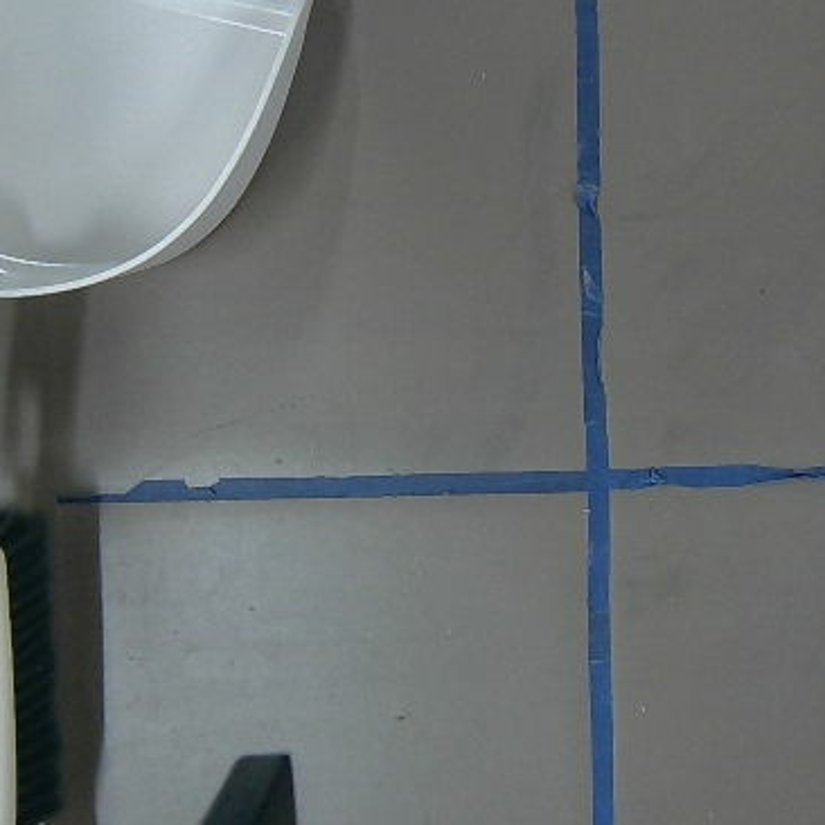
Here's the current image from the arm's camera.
Operator: For alignment with the dustpan at pixel (52, 104), is a rightward move of the end effector required?
Robot: No
Operator: To aim at the dustpan at pixel (52, 104), must I shift up or down in what my camera sees?
Robot: Up
Operator: At what distance from the camera does the dustpan at pixel (52, 104) appear?
Robot: 0.472 metres
